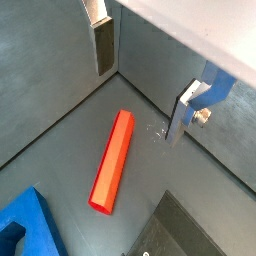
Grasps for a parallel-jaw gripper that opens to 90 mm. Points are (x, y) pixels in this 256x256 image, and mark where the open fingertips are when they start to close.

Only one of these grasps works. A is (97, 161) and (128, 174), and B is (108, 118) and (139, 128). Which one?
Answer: A

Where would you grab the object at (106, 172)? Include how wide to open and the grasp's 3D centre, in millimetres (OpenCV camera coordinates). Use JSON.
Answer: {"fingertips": [[100, 155], [130, 166]], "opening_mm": 62, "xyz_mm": [-20, 46, 304]}

